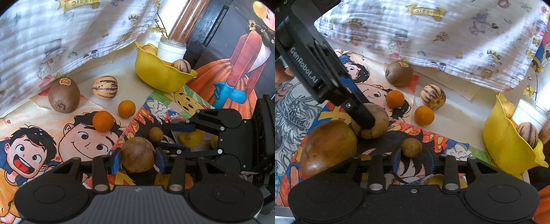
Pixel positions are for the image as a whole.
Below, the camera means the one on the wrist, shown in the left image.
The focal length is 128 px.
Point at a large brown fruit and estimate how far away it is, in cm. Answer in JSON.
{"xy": [138, 155], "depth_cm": 14.1}
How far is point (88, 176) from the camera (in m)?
0.13
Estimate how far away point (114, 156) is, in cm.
11.4
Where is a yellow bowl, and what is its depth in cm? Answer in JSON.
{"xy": [161, 77], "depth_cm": 32.4}
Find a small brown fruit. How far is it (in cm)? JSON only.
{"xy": [155, 134], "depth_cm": 21.2}
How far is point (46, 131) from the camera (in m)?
0.15
